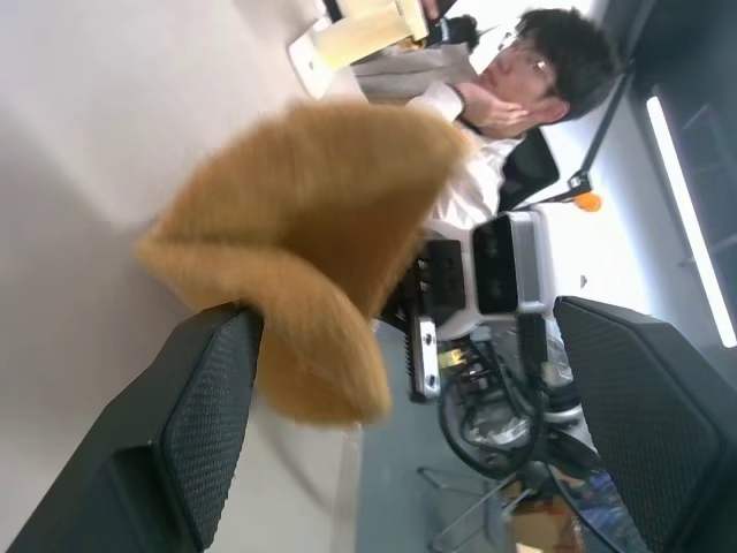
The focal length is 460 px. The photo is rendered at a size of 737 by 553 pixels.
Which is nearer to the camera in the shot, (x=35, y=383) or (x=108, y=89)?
(x=35, y=383)

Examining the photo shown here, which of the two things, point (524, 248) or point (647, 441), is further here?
point (524, 248)

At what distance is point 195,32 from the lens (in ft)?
0.699

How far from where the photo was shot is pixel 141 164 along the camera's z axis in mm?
148

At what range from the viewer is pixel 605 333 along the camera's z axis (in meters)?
0.081

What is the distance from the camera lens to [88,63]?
0.141m

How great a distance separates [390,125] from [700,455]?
0.288 feet

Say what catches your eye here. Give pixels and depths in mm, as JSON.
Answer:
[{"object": "sock", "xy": [310, 196], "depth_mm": 114}, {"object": "person", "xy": [531, 68], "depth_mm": 883}]

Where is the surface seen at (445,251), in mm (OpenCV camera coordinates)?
(37, -13, 218)

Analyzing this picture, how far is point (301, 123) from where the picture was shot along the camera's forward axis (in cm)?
10.9

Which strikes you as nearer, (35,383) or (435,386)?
(35,383)

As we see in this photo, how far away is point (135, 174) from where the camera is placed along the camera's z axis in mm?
144

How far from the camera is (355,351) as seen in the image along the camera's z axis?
0.321ft

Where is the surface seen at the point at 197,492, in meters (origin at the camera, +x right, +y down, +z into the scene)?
(-0.024, 0.030, 0.065)

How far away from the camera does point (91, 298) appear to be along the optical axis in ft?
0.381

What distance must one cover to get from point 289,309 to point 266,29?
0.287m

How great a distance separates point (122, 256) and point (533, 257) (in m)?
0.142

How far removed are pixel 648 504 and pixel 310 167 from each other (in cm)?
9.3
